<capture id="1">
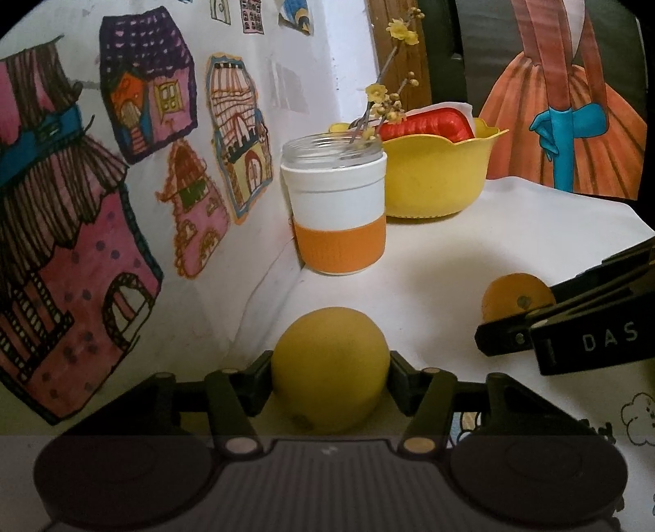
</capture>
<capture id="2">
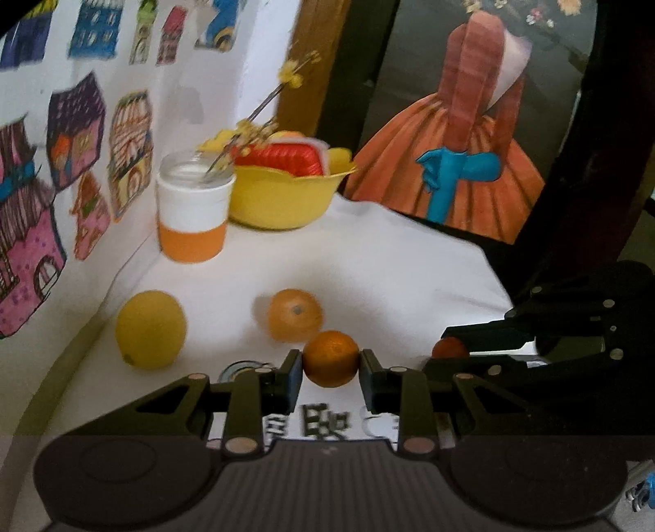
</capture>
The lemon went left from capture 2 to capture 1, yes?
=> no
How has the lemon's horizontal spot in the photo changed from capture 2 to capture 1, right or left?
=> right
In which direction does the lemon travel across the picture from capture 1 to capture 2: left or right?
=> left
